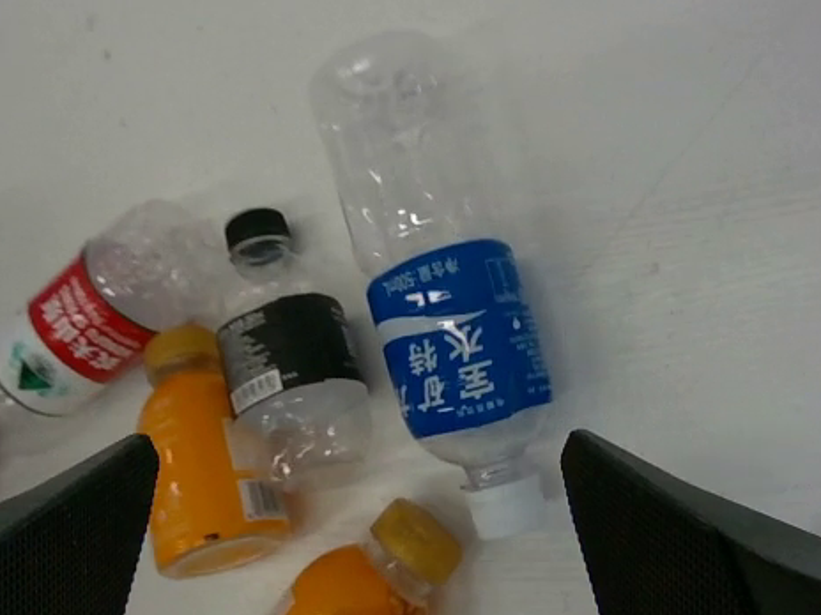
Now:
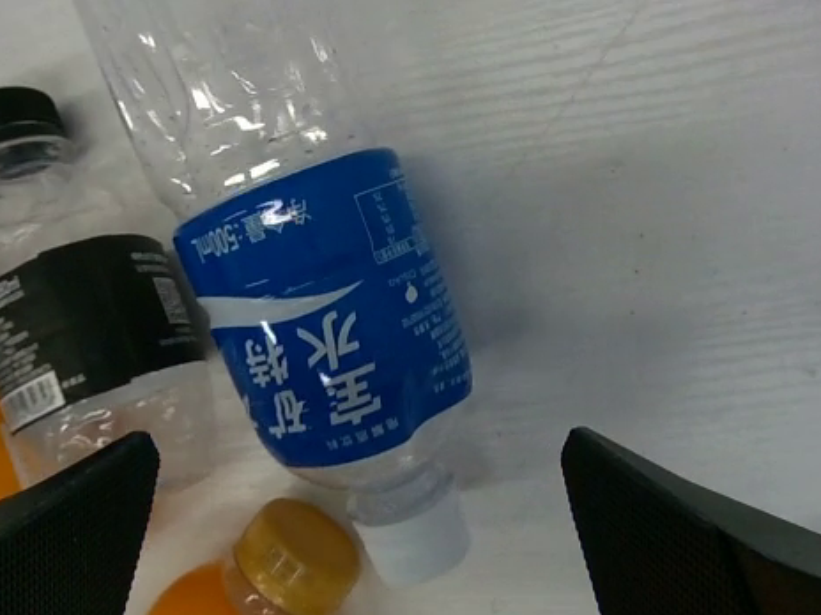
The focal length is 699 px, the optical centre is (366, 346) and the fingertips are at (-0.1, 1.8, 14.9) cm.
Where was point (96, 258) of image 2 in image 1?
[311, 305]
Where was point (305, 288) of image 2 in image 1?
[451, 311]
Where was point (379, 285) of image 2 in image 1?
[497, 314]
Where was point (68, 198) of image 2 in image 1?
[290, 274]
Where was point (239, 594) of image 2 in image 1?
[374, 552]
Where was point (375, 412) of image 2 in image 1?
[490, 392]
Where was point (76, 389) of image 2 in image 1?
[291, 381]
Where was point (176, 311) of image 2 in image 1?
[351, 350]
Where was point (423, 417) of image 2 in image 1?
[520, 406]
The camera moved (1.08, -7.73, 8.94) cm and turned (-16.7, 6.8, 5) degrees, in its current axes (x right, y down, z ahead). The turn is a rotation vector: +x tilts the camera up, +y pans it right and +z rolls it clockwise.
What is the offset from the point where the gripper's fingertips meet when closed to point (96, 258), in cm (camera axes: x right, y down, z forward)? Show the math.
Same point in image 1: (311, 305)
Lens distortion: small
Without the rotation = (311, 305) rotated by (16.7, -6.8, -5) degrees = (207, 98)
Parallax in y = 98 - 258 = -160 px
Pixels from centre = 98 - 346 = -248 px
Depth = (focal length × move down - pixels from centre × move ahead) / parallax = (699 × (-7.73) - (-248) × 8.94) / (-160) = (-5403.27 - (-2217.12)) / (-160) = -3186.15 / (-160) = 19.9 cm
Right of the camera = (x - centre x) × depth / focal length = (96 - 366) × 19.9 / 699 = -7.7 cm
Down from the camera = (y - centre y) × depth / focal length = (258 - 346) × 19.9 / 699 = -2.5 cm
Offset = (right, down, depth) - fingertips = (-7.7, -2.5, 19.9) - (-0.1, 1.8, 14.9) = (-7.6, -4.3, 5.0) cm
Is that point where the fingertips would close? no
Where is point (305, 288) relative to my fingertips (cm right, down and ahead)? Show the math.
Same point in image 1: (451, 311)
Lens distortion: small
Without the rotation = (451, 311) rotated by (16.7, -6.8, -5) degrees = (357, 94)
Parallax in y = 94 - 288 = -194 px
Pixels from centre = 94 - 346 = -252 px
Depth = (focal length × move down - pixels from centre × move ahead) / parallax = (699 × (-7.73) - (-252) × 8.94) / (-194) = (-5403.27 - (-2252.88)) / (-194) = -3150.39 / (-194) = 16.2 cm
Right of the camera = (x - centre x) × depth / focal length = (305 - 366) × 16.2 / 699 = -1.4 cm
Down from the camera = (y - centre y) × depth / focal length = (288 - 346) × 16.2 / 699 = -1.3 cm
Offset = (right, down, depth) - fingertips = (-1.4, -1.3, 16.2) - (-0.1, 1.8, 14.9) = (-1.3, -3.1, 1.3) cm
Is that point where the fingertips would close? no
